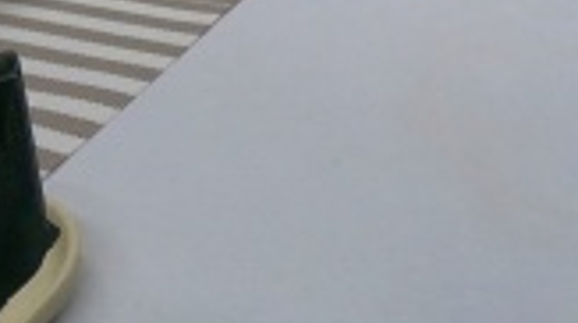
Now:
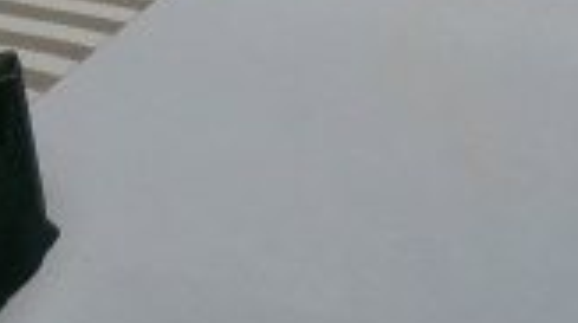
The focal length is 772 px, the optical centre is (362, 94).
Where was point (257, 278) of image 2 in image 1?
[297, 322]
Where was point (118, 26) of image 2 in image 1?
[157, 73]
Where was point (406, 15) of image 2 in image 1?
[430, 62]
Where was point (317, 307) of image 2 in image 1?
out of view
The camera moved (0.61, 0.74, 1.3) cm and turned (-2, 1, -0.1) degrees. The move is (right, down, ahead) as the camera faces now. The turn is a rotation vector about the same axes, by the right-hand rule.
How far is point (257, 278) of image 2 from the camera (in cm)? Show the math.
Same point in image 1: (297, 322)
Lens distortion: small
With the camera's turn undone = (297, 322) rotated by (2, -1, 0.1) degrees = (284, 293)
Parallax in x = 284 - 257 = 27 px
Pixels from centre = 284 - 362 = -78 px
Depth = (focal length * move right - pixels from centre * move ahead) / parallax = (772 * 0.61 - (-78) * 1.3) / 27 = (470.92 - (-101.4)) / 27 = 572.32 / 27 = 21.2 cm
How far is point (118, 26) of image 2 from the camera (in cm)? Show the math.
Same point in image 1: (157, 73)
Lens distortion: small
With the camera's turn undone = (157, 73) rotated by (2, -1, 0.1) degrees = (142, 45)
Parallax in x = 142 - 118 = 24 px
Pixels from centre = 142 - 362 = -220 px
Depth = (focal length * move right - pixels from centre * move ahead) / parallax = (772 * 0.61 - (-220) * 1.3) / 24 = (470.92 - (-286)) / 24 = 756.92 / 24 = 31.5 cm
